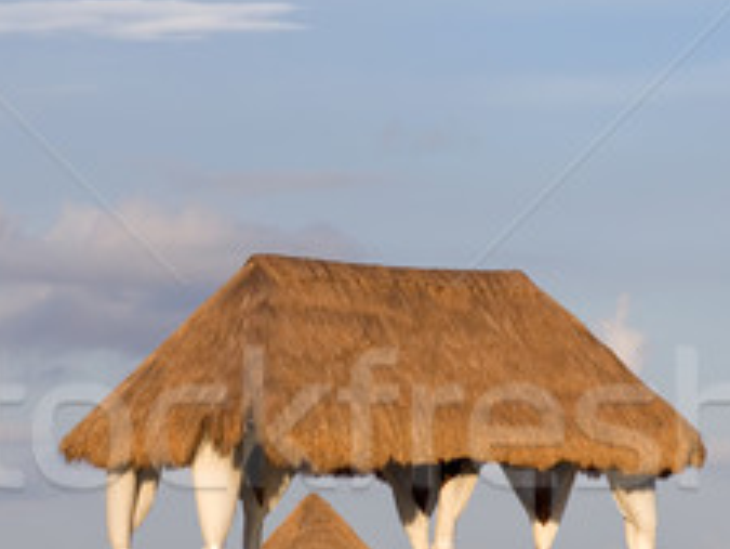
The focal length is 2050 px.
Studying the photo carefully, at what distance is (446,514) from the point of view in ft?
109

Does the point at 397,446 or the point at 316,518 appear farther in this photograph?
the point at 316,518

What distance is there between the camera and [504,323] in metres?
35.3

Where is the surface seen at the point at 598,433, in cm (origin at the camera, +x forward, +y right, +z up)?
(3334, 379, -258)

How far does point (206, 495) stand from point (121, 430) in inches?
101

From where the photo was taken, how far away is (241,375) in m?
31.1

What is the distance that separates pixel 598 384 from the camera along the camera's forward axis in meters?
34.6

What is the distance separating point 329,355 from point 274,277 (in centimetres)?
206

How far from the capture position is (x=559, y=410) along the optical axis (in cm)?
3338

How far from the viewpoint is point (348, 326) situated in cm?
3337

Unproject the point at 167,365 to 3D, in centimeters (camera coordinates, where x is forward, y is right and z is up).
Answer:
(3307, -319, -146)

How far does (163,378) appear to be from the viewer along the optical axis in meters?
32.6

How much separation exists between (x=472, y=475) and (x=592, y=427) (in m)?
2.11

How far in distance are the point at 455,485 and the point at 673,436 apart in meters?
3.85

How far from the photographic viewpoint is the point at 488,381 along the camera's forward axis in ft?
109

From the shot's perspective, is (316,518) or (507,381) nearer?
(507,381)

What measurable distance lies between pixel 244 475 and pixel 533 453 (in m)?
4.92

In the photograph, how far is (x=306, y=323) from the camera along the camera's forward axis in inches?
1294

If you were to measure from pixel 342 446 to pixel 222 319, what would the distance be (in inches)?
143

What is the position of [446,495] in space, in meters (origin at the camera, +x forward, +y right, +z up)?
(33.18, 1.32, -3.57)
